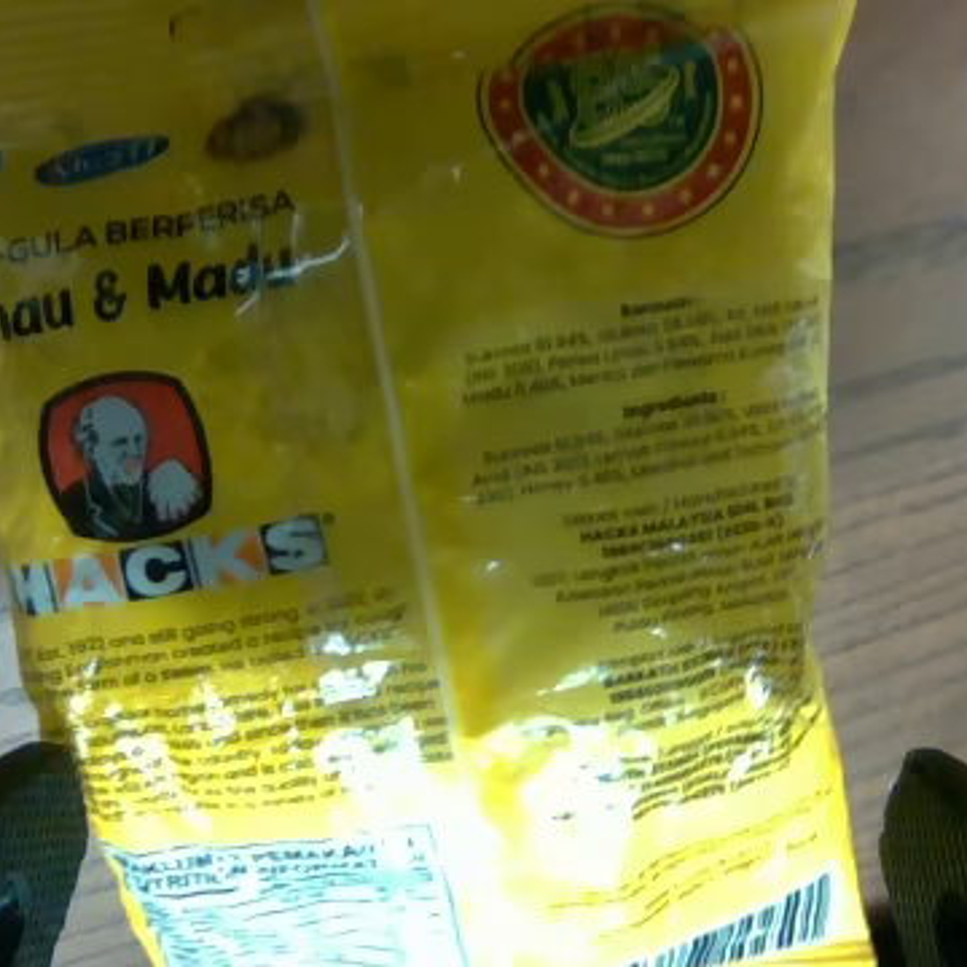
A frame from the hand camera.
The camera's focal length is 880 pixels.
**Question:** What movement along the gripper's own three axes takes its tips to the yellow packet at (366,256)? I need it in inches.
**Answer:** Left by 0.4 inches, then up by 2.2 inches, then forward by 0.6 inches.

